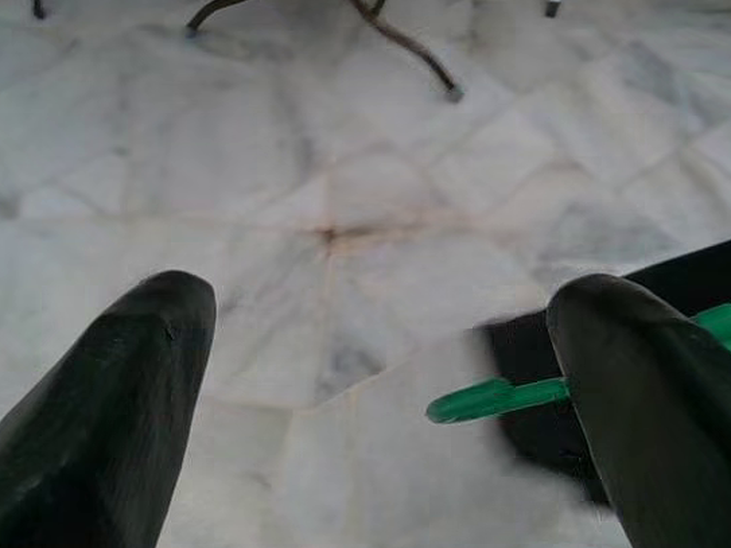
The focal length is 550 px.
Prompt: Check if point x=384, y=463 is closer to camera than point x=387, y=70.
A. No
B. Yes
Response: B.

Prompt: Point x=381, y=230 or point x=400, y=403, which one's closer?
A. point x=381, y=230
B. point x=400, y=403
Response: B.

Prompt: Tell which is farther away: point x=439, y=132 or point x=259, y=366.
A. point x=259, y=366
B. point x=439, y=132
Response: B.

Prompt: Point x=439, y=132 and point x=384, y=463: distance?
A. 569mm
B. 1007mm
Response: A.

Prompt: i need the depth for point x=233, y=309
A. 800mm
B. 1598mm
Response: A.

